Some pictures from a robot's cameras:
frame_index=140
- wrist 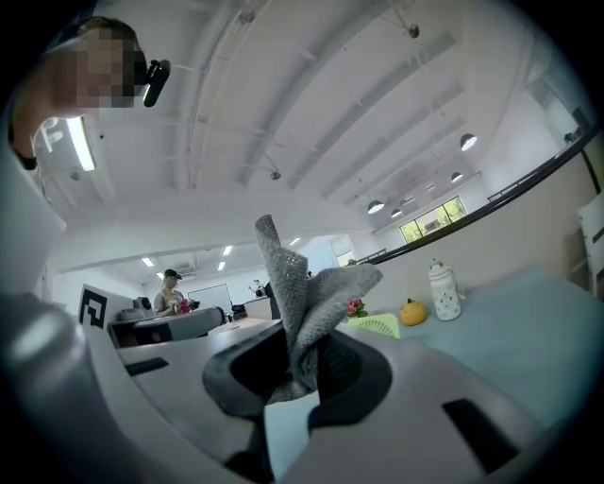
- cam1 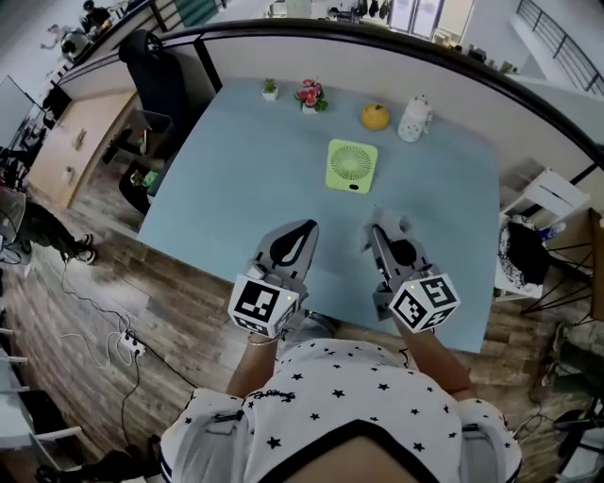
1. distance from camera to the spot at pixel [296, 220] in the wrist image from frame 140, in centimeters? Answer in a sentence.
From the lens, the spot at pixel [296, 220] in the wrist image from frame 140 is about 379 cm away.
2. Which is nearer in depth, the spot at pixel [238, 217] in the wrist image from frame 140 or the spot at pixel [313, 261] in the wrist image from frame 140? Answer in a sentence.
Depth-wise, of the spot at pixel [238, 217] in the wrist image from frame 140 and the spot at pixel [313, 261] in the wrist image from frame 140, the nearer is the spot at pixel [238, 217] in the wrist image from frame 140.
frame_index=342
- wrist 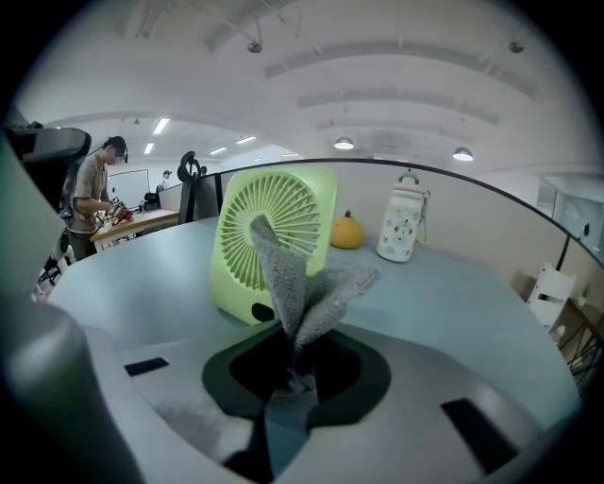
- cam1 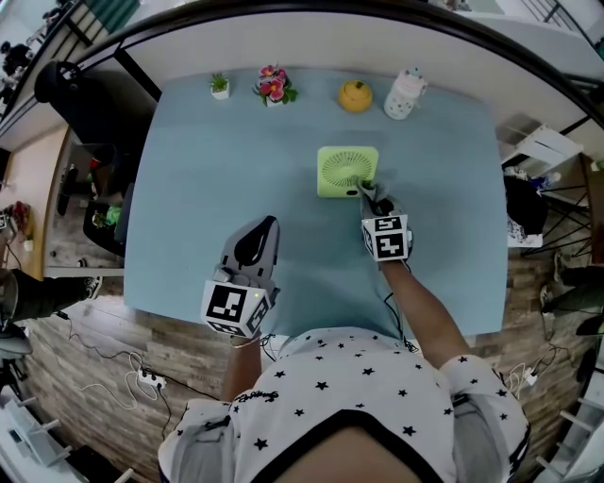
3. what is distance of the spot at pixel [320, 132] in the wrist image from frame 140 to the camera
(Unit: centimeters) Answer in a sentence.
The camera is separated from the spot at pixel [320, 132] in the wrist image from frame 140 by 259 cm.
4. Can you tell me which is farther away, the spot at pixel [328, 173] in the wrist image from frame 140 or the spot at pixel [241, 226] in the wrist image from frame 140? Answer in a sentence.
Between the spot at pixel [241, 226] in the wrist image from frame 140 and the spot at pixel [328, 173] in the wrist image from frame 140, the one that lies farther from the camera is the spot at pixel [328, 173] in the wrist image from frame 140.
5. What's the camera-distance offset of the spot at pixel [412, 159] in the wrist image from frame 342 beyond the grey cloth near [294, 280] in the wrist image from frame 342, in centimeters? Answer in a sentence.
The front-to-back separation from the grey cloth near [294, 280] in the wrist image from frame 342 back to the spot at pixel [412, 159] in the wrist image from frame 342 is 398 cm.
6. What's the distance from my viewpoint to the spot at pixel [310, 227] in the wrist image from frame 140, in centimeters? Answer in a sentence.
The spot at pixel [310, 227] in the wrist image from frame 140 appears at a camera distance of 404 cm.
